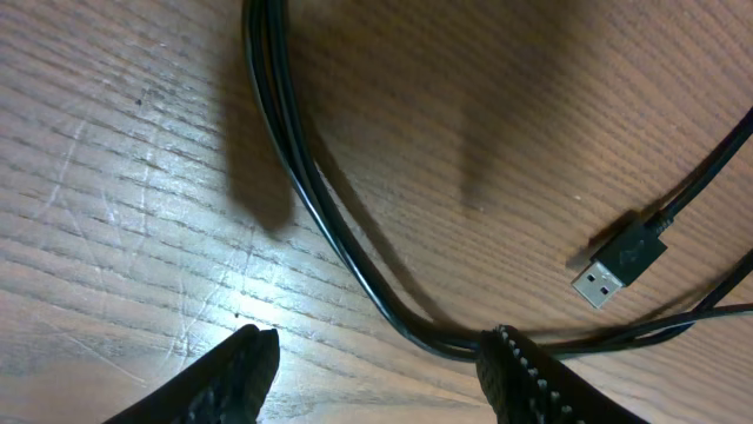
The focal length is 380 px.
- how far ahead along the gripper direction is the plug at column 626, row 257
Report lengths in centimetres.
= 4.4
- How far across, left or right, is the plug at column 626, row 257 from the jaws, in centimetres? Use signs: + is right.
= 8.9
